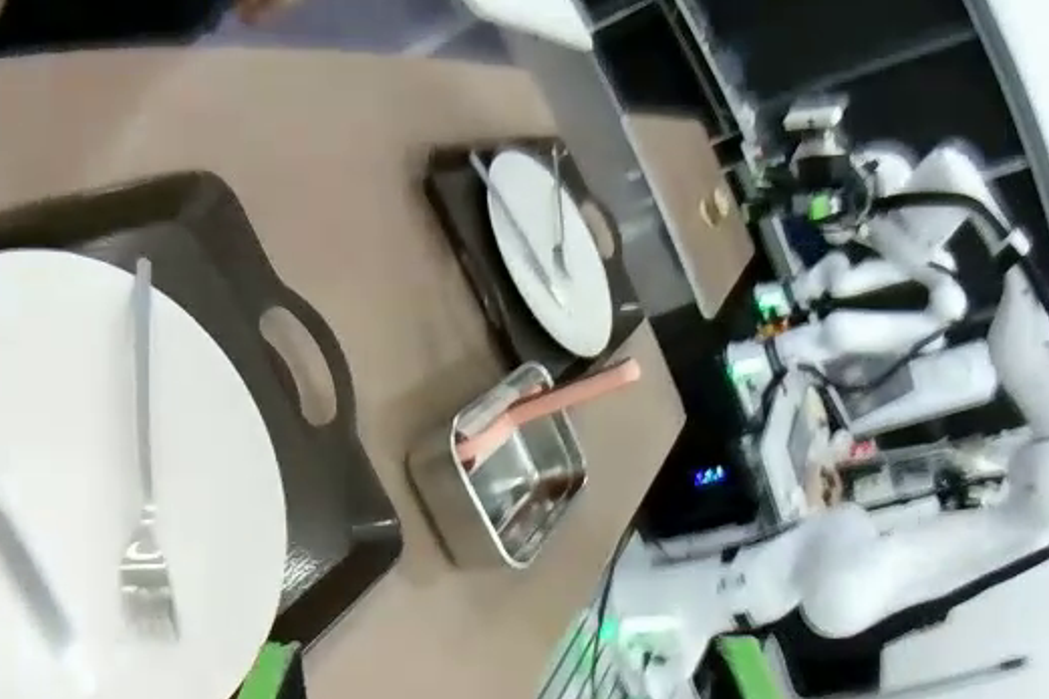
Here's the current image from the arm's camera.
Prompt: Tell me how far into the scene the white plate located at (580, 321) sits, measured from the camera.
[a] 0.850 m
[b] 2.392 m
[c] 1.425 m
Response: a

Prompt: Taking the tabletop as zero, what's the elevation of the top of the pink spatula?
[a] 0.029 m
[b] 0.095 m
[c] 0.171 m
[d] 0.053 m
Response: c

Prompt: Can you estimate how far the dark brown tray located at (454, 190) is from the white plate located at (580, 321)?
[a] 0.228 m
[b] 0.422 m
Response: a

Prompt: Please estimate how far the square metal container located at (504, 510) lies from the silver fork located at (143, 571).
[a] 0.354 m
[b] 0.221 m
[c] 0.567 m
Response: a

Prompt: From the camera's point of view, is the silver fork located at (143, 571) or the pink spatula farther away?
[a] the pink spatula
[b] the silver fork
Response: a

